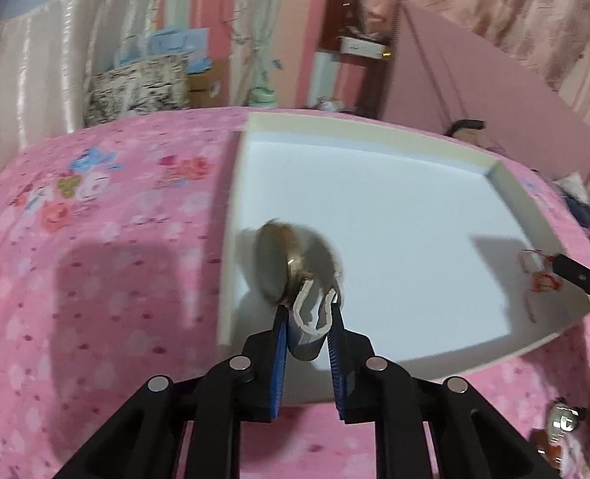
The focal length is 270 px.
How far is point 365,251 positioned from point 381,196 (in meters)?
0.068

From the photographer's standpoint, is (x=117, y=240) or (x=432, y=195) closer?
(x=117, y=240)

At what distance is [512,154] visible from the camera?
36.47 inches

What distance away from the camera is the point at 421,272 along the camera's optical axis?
174 millimetres

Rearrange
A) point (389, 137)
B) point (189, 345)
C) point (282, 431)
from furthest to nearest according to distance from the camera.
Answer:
point (389, 137)
point (189, 345)
point (282, 431)

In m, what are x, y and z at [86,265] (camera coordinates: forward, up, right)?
(0.143, -0.017, -0.145)

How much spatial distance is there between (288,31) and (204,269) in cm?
89.1

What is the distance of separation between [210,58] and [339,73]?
461mm

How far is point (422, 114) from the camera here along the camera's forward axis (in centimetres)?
81.0

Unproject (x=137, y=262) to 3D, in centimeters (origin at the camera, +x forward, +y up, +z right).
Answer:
(15.3, -1.4, -10.4)

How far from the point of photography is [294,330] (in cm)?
9.7

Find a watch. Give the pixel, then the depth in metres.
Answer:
(283,261), 0.118 metres

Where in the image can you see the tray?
(397,146)

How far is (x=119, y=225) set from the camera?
0.169 m

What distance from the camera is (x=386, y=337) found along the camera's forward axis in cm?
13.9

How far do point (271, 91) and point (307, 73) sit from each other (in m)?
0.147

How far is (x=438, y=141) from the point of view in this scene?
10.32 inches

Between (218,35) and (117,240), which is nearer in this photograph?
(117,240)

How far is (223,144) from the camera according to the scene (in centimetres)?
25.1
